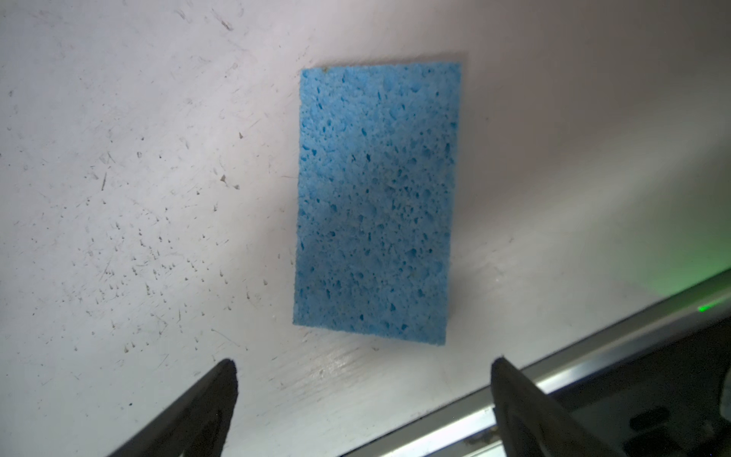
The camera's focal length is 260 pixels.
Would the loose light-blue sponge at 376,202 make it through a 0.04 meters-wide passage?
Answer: no
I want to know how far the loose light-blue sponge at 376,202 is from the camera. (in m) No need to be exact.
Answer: 0.12 meters
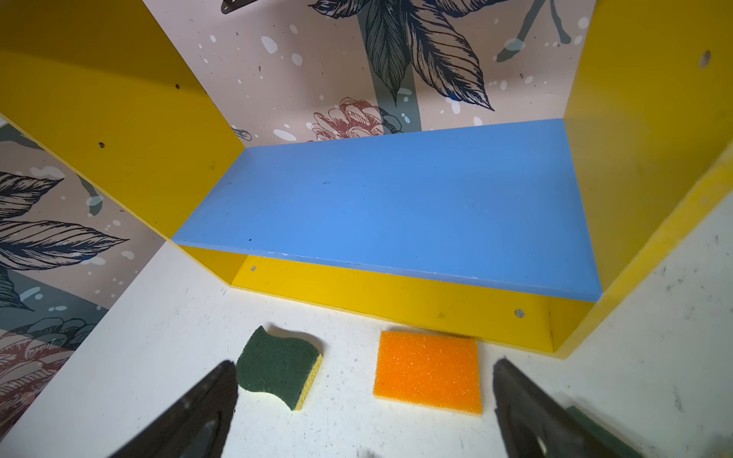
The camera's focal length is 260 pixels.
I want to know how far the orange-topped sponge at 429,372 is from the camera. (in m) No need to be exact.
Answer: 0.29 meters
